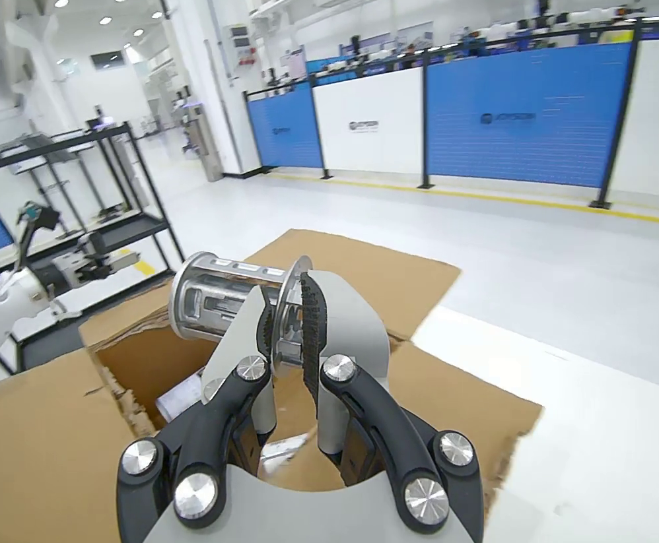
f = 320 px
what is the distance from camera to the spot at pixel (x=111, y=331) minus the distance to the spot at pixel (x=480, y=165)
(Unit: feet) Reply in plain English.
Roughly -7.8 feet.

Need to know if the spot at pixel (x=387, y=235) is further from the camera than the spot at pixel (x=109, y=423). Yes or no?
Yes.

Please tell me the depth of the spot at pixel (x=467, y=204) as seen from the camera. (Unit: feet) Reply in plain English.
Close to 8.7 feet.

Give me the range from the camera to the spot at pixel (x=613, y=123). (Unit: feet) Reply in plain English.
It's 6.7 feet away.

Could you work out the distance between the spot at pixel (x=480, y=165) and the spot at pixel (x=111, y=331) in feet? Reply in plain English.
My estimate is 9.9 feet.

